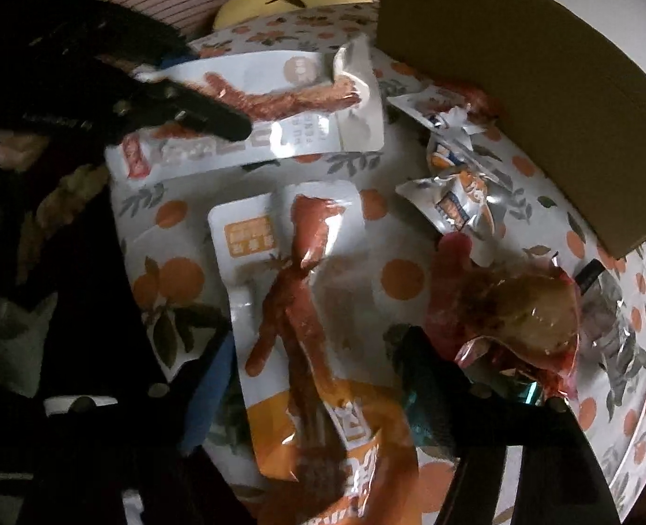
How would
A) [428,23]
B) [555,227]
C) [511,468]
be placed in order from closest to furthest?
1. [511,468]
2. [555,227]
3. [428,23]

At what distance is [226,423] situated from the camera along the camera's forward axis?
0.10 metres

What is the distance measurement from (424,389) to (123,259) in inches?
6.51

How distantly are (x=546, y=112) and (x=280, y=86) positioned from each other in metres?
0.18

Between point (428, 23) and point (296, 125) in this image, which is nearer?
point (296, 125)

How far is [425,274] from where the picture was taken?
0.445 feet

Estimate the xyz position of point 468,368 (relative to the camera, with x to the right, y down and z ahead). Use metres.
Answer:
(0.067, 0.049, 0.115)

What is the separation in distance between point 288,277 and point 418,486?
10.9cm

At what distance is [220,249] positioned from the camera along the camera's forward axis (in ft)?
0.40

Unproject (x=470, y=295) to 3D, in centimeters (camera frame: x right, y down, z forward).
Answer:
(6.3, 1.4, 11.2)

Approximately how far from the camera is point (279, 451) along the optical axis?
0.311ft

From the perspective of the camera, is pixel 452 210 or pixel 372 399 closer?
pixel 372 399

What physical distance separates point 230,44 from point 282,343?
33.4cm

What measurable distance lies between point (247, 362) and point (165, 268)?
0.07 metres

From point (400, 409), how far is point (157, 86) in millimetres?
170

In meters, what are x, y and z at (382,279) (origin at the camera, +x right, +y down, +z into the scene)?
(0.028, 0.008, 0.135)

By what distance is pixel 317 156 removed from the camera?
167 millimetres

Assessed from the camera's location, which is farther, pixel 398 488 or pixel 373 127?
pixel 373 127

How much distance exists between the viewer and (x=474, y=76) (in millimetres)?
174

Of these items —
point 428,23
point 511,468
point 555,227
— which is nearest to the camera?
point 511,468

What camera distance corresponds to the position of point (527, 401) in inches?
3.72

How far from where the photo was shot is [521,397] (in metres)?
0.10

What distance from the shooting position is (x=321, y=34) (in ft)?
0.85
